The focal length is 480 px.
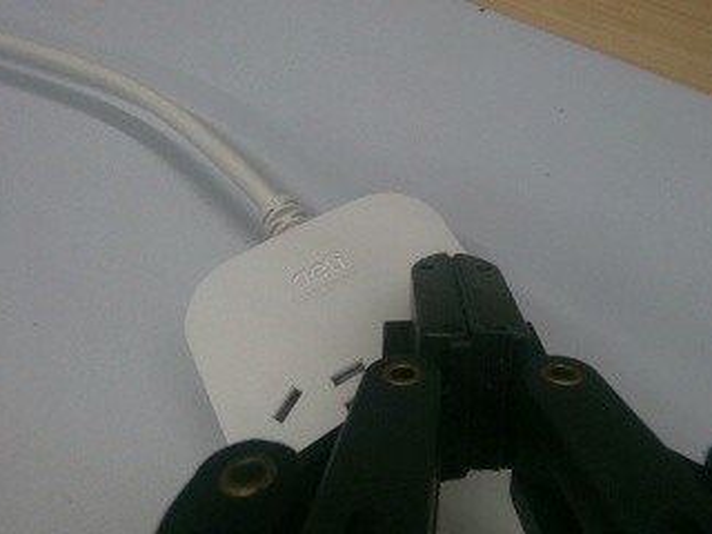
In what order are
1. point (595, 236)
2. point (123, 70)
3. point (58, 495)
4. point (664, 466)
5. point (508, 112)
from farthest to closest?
point (123, 70) > point (508, 112) > point (595, 236) > point (58, 495) > point (664, 466)

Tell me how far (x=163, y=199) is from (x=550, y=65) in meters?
0.151

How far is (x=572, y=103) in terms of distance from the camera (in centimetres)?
17.3

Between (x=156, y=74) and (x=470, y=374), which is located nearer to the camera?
(x=470, y=374)

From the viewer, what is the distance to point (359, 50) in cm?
19.1

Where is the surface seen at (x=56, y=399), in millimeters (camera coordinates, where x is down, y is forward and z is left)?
(36, 138, 81)

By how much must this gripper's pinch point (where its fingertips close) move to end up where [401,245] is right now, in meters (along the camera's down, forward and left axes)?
(-0.014, 0.004, 0.007)

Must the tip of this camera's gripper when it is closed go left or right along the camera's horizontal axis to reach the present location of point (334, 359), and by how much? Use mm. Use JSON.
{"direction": "left", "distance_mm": 23}

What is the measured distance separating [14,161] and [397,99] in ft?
0.444

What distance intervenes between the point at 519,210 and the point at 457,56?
0.073 meters

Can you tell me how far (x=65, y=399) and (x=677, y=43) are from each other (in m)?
0.258

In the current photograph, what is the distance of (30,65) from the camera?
194 mm

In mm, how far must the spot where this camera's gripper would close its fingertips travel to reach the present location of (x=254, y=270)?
43

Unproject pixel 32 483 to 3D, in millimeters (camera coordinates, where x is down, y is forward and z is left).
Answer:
(55, 128, 81)

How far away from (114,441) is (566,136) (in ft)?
0.557

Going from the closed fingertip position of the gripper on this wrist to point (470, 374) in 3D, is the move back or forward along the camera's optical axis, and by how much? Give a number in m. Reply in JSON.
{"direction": "back", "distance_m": 0.039}

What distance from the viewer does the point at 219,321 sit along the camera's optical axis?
11.1cm

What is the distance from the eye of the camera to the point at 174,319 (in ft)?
0.478

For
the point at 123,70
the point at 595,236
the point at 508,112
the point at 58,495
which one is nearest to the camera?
the point at 58,495

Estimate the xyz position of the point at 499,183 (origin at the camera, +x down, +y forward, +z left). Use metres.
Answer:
(-0.028, 0.160, -0.049)

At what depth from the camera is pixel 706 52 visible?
0.634 feet

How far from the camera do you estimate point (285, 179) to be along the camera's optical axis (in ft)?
0.542

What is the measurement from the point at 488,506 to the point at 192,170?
138 mm

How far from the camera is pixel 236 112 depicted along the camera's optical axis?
180 millimetres

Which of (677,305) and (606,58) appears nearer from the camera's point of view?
(677,305)

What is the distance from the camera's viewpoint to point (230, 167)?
0.143 meters

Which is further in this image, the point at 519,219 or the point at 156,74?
the point at 156,74
